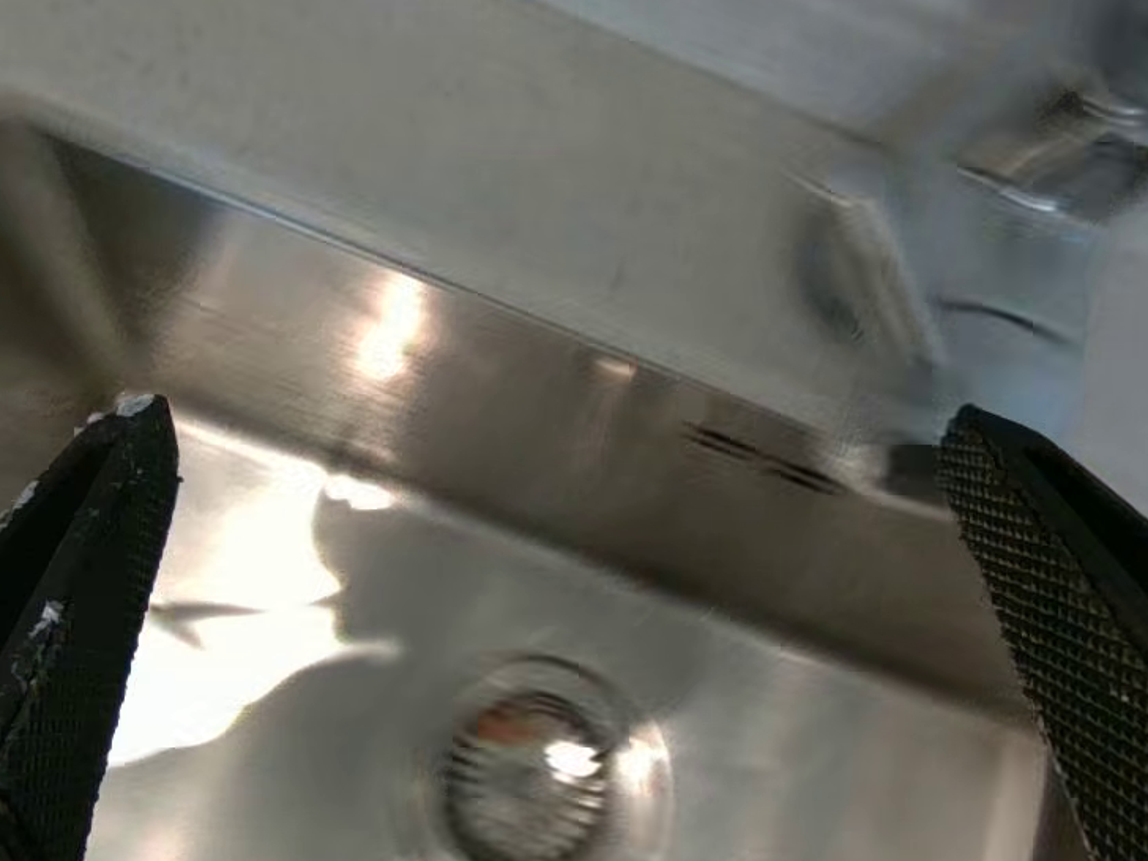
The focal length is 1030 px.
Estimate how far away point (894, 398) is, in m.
0.22
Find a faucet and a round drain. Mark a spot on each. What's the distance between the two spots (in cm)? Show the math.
Faucet: at (964, 226), depth ≈ 21.8 cm
Round drain: at (544, 767), depth ≈ 47.3 cm
Offset in the image plane ≈ 20.2 cm
Depth offset = 47.3 − 21.8 = 25.5 cm
Total distance = √(offset in the image plane² + depth offset²) = √(20.2² + 25.5²) = 32.5 cm
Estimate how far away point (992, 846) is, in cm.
49.5
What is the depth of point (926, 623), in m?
0.42
